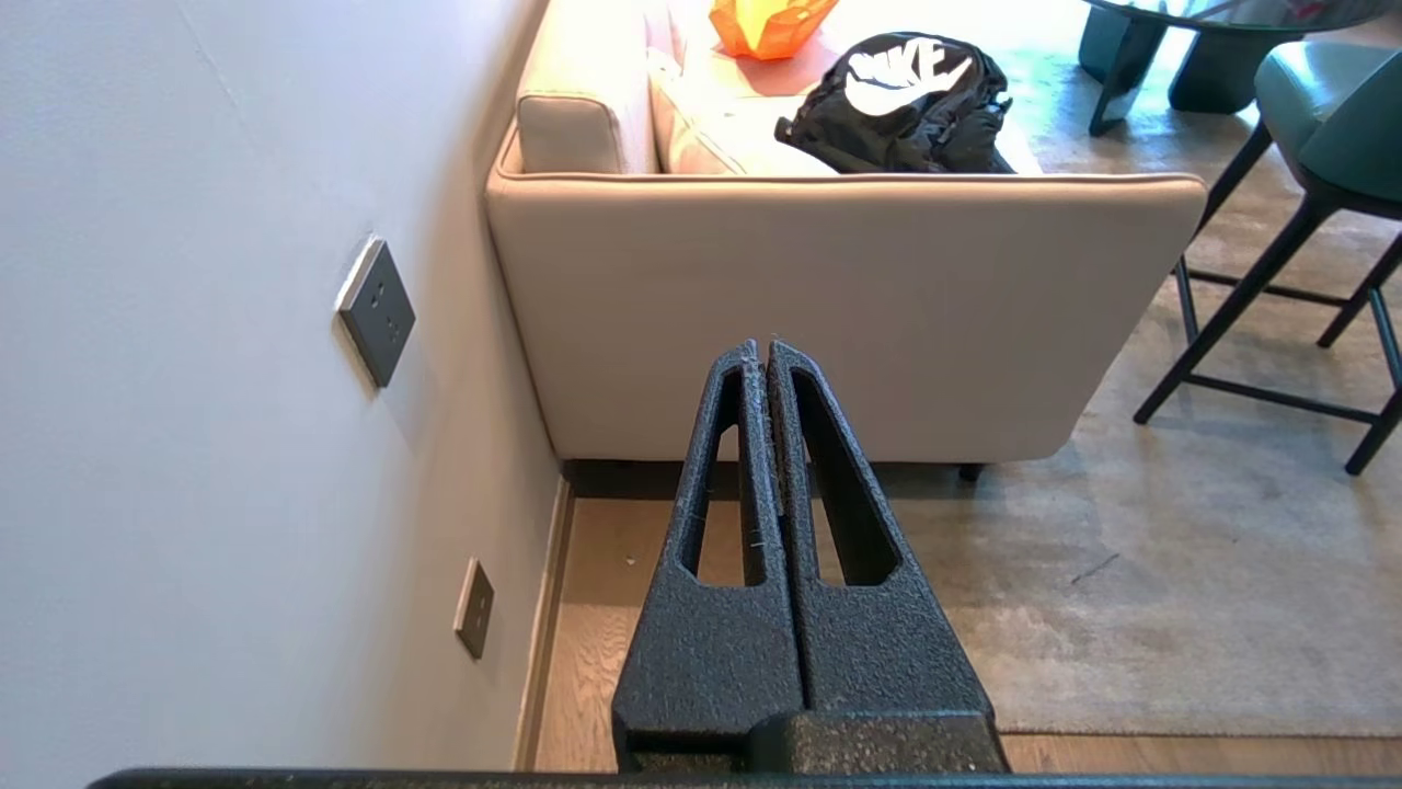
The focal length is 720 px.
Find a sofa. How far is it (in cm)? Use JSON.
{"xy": [843, 318], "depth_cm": 93.7}
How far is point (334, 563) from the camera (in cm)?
50.3
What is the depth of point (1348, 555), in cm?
122.7
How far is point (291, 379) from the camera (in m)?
0.45
